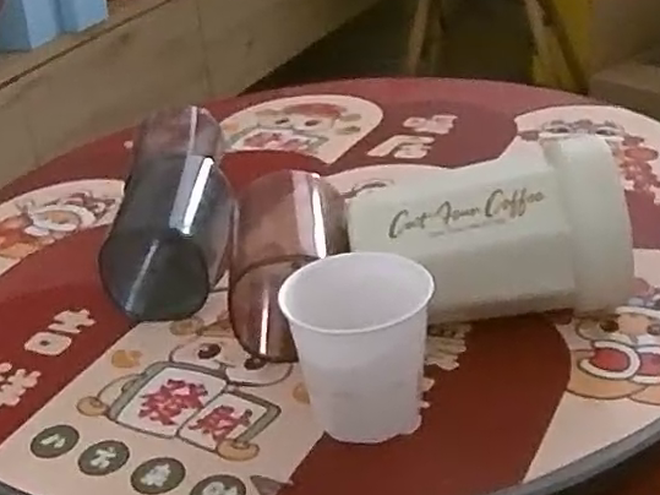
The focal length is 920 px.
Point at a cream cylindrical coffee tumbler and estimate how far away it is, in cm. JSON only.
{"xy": [498, 228], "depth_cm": 42.7}
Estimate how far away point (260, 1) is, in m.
1.60
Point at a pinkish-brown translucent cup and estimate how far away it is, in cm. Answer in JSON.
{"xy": [278, 259], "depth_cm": 42.9}
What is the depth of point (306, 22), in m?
1.79
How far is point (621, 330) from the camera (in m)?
0.45
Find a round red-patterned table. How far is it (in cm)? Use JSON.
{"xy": [33, 412], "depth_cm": 43.8}
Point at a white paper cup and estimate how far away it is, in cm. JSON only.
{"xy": [358, 351], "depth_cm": 36.4}
